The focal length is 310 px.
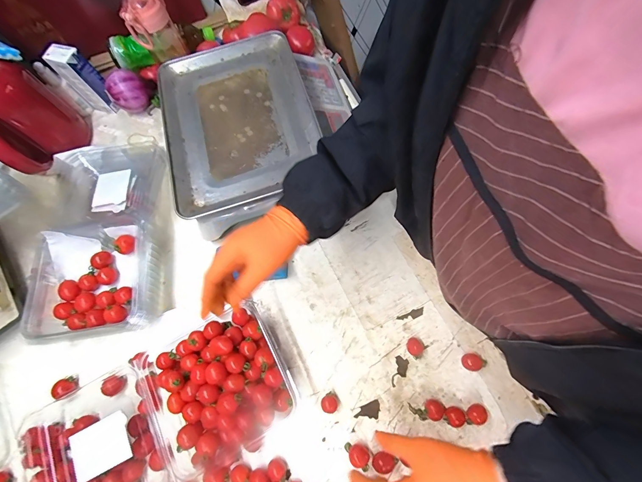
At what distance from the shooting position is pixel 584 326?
19.2cm

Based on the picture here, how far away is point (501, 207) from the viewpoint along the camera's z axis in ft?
0.674

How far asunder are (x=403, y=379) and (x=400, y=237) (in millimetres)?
218

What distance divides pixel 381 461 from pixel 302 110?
0.509m

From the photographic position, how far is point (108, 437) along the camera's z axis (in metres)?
0.417

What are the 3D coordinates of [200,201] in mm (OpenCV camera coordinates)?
(-179, -58, 465)

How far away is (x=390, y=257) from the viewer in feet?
1.688

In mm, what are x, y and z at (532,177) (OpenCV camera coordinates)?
(124, -37, 184)

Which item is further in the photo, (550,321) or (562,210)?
(550,321)

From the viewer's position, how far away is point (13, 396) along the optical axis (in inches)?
19.56

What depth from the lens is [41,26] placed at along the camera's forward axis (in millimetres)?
614

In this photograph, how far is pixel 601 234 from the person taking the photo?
0.147m

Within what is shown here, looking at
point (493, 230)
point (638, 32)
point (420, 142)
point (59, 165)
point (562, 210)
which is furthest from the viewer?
point (59, 165)

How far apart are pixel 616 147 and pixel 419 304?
0.364 metres

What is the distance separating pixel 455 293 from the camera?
33.2 cm

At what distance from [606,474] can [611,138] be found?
244 mm

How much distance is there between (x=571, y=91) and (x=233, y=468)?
521 millimetres

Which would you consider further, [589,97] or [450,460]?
[450,460]

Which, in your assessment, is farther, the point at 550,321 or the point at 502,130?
the point at 550,321

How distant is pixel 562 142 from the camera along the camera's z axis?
166mm

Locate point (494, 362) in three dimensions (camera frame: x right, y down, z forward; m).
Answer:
(0.246, 0.173, 0.445)

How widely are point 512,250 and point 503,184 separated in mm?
44

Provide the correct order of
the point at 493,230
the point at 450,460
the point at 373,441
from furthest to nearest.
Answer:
1. the point at 373,441
2. the point at 450,460
3. the point at 493,230
